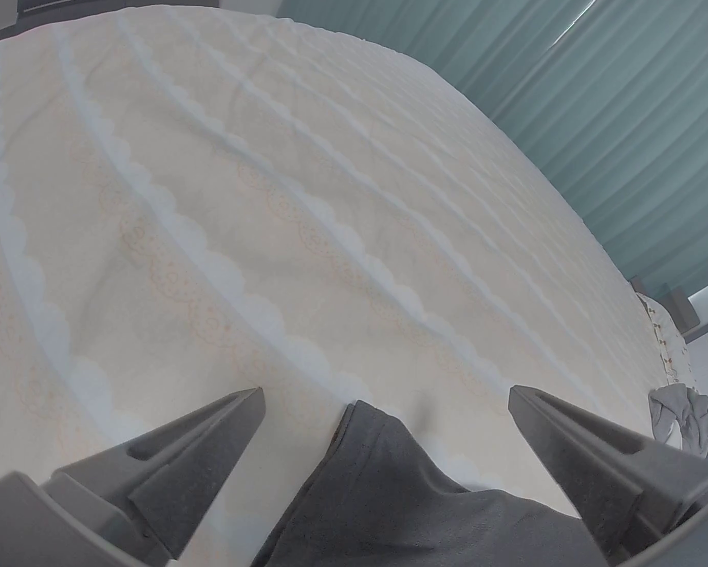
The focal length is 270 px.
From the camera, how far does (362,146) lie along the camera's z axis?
24.9 centimetres

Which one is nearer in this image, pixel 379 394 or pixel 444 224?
pixel 379 394

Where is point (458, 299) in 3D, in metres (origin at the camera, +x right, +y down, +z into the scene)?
(0.083, 0.014, 0.203)

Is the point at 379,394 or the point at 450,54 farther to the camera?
the point at 450,54

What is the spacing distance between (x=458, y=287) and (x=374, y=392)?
0.394 feet

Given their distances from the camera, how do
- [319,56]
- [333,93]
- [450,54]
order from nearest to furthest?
[333,93] → [319,56] → [450,54]

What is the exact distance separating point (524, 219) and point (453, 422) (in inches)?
15.40

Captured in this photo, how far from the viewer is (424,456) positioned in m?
0.122

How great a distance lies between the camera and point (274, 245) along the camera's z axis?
0.148 meters

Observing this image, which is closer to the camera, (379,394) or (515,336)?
(379,394)

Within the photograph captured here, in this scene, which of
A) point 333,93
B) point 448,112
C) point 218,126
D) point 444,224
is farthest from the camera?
point 448,112

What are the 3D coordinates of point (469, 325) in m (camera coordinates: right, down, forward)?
(0.090, 0.034, 0.196)

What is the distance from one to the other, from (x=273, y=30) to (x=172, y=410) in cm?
51.7

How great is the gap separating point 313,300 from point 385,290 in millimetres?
51

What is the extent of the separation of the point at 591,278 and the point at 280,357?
0.679m

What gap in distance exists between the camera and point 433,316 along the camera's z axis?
0.183m

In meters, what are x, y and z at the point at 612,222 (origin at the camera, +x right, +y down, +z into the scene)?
(1.404, -0.313, 1.030)

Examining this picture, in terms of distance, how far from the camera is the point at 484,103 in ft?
3.619

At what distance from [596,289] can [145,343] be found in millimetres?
725

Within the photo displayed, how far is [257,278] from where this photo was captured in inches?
5.28

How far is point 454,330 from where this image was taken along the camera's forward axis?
186mm

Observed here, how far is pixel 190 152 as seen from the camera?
0.147 metres

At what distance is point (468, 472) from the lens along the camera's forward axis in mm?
134
